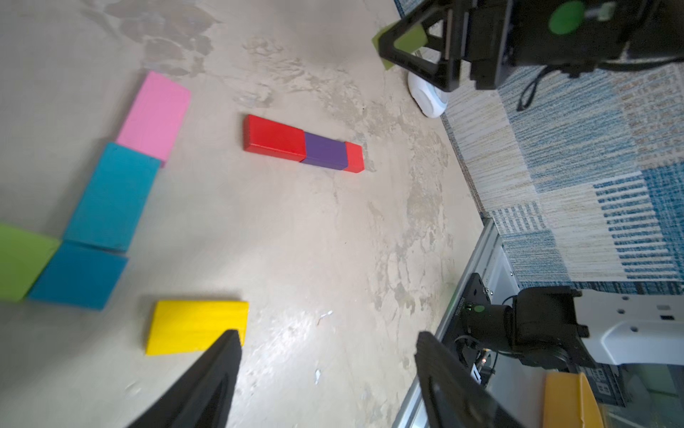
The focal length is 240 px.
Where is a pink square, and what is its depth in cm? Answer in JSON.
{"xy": [148, 134], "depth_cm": 16.5}
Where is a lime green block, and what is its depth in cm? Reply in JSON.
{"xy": [414, 39], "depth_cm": 20.8}
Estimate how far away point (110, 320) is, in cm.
14.1
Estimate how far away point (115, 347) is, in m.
0.14
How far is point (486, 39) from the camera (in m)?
0.16
